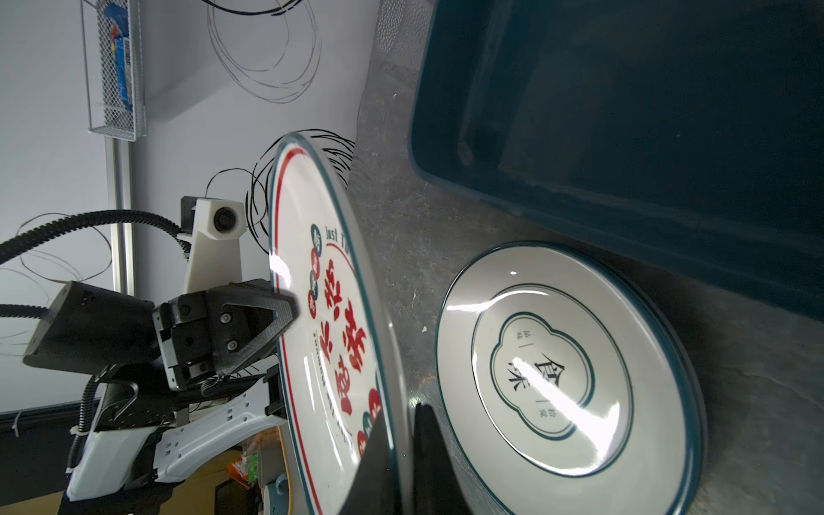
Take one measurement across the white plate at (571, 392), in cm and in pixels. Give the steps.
Real size ≈ 20.2 cm
Opposite edges: (438, 378), (694, 378)
Apparent size = 694 − 438 = 256 px
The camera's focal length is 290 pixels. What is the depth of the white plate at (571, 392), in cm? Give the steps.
Distance from the camera = focal length × real size ÷ apparent size = 290 × 20.2 ÷ 256 = 22.9 cm
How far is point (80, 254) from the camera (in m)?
0.528
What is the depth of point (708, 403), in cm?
16.3
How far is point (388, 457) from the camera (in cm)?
6.9
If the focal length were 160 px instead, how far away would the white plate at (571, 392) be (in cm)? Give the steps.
Distance from the camera = focal length × real size ÷ apparent size = 160 × 20.2 ÷ 256 = 12.6 cm
